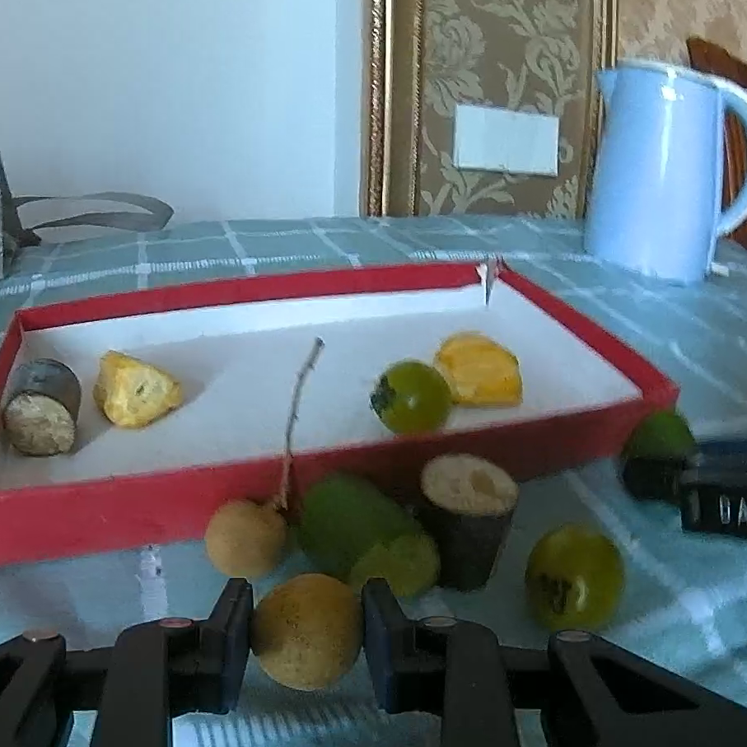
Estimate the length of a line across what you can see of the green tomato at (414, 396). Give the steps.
Actual size ~ 3.4 cm
Opposite edges: (386, 425), (439, 372)
Size in the image = sqrt((439 - 386)**2 + (425 - 372)**2) = 75 px
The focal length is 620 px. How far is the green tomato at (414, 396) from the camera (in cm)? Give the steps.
Distance from the camera = focal length * actual size / size in the image = 620 * 3.4 / 75 = 28.1 cm
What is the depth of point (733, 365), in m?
0.379
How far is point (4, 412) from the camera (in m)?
0.246
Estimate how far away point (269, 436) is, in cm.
27.9
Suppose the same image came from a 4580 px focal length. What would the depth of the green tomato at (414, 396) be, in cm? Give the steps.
Distance from the camera = focal length * actual size / size in the image = 4580 * 3.4 / 75 = 207.6 cm
